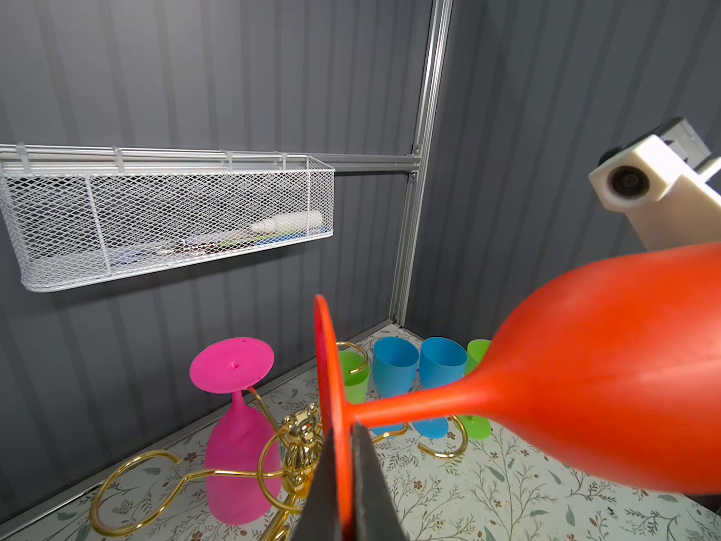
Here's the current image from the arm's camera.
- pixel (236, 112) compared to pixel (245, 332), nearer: Pixel (236, 112).
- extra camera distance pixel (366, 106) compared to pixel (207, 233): 0.255 meters.
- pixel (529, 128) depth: 0.650 meters.
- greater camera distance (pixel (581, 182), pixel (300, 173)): Pixel (581, 182).
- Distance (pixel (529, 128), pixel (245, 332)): 0.715 meters.
